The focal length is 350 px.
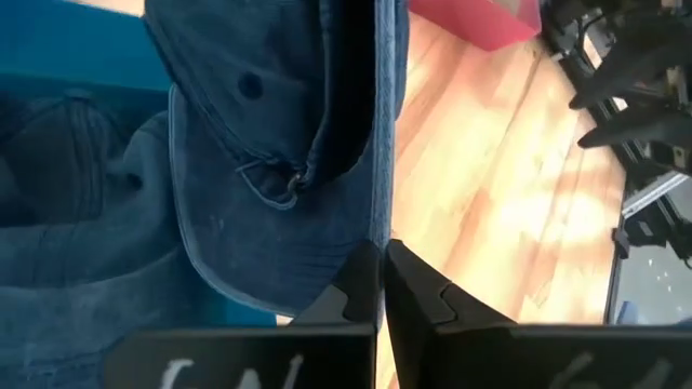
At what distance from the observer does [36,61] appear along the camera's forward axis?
20.4 cm

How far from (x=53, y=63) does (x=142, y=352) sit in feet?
0.832

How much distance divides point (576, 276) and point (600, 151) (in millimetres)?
284

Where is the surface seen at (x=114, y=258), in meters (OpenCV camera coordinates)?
(-0.137, 0.035, 0.203)

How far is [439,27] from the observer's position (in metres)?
0.448

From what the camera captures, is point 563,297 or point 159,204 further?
point 563,297

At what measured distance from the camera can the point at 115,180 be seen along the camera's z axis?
211mm

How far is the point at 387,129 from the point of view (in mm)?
94

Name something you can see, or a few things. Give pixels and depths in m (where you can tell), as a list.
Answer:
- eyelet (251, 83)
- hat (377, 233): 0.100 m

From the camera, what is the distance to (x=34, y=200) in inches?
7.53

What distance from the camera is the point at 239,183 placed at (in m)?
0.171

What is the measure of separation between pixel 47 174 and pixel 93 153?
25 millimetres

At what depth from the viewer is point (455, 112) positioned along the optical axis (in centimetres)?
43.4

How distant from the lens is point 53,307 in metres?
0.185

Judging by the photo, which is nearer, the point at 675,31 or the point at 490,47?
the point at 675,31

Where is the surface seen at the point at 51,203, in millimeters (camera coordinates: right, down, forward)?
(-168, 3, 195)

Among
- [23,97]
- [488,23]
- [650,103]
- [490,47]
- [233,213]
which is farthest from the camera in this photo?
[490,47]

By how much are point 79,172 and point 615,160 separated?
85.8cm
